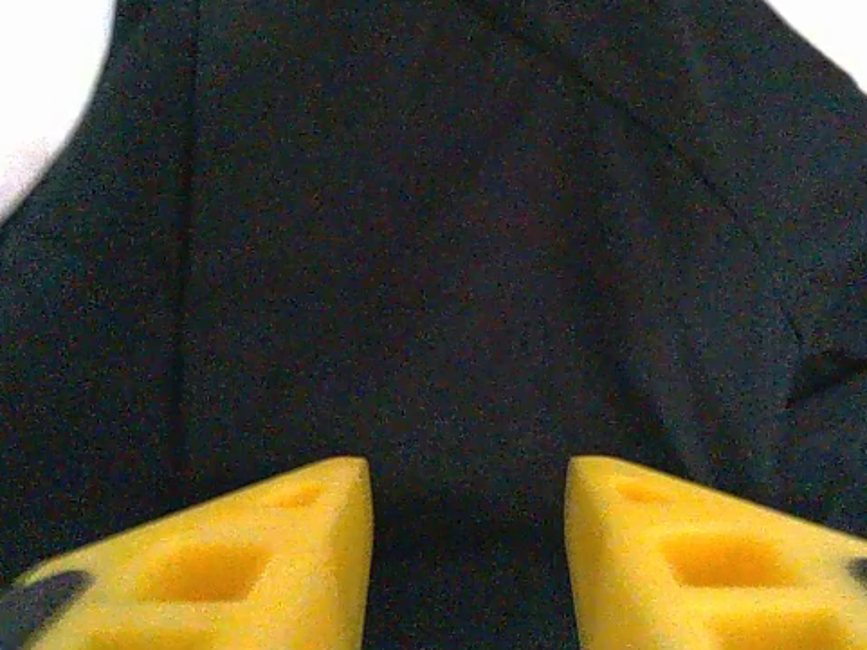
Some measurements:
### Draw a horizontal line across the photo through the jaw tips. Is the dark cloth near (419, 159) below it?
No.

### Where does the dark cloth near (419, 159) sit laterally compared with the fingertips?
It's 1.2 centimeters left.

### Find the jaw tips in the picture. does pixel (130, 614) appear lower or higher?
Pixel (130, 614) is lower in the picture.

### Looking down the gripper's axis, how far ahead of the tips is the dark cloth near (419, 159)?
About 11.0 centimeters, forward only.

